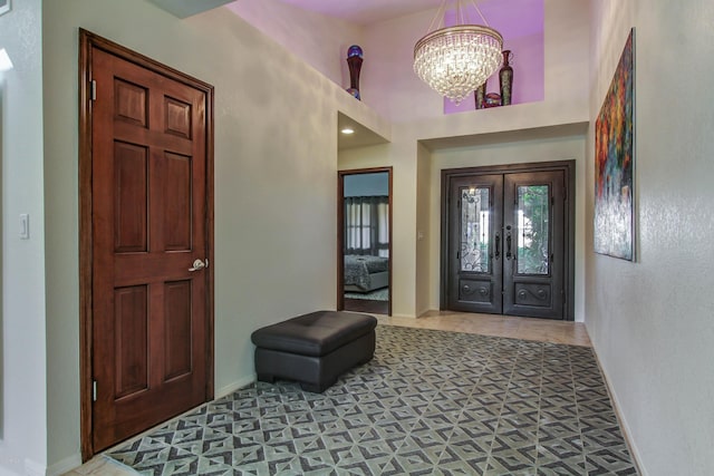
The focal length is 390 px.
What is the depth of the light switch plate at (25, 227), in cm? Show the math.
Endpoints: (24, 213), (25, 239)
Actual size ≈ 12.3 cm
Size in the image = √((25 − 24)² + (239 − 213)²) = 26 px
Distance = focal length × actual size ÷ size in the image = 390 × 12.3 ÷ 26 = 184.5 cm
